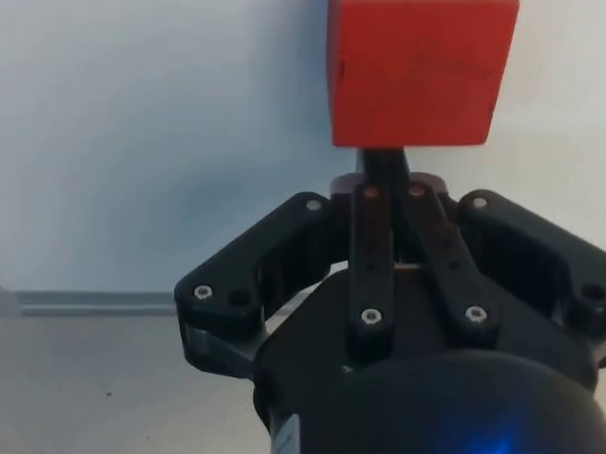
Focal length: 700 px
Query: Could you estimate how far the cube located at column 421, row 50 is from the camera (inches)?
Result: Around 8.0 inches.
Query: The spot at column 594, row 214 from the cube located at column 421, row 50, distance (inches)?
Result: 6.3 inches
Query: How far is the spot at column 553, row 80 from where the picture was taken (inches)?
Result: Approximately 10.8 inches.
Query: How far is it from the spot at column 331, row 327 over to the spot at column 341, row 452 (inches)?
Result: Best guess: 1.5 inches.
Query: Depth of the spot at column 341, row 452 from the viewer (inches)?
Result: Roughly 4.4 inches from the viewpoint.
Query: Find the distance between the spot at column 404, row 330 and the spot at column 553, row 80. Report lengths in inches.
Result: About 6.7 inches, straight-line.
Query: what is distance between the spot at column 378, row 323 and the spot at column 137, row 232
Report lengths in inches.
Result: Best guess: 8.1 inches.
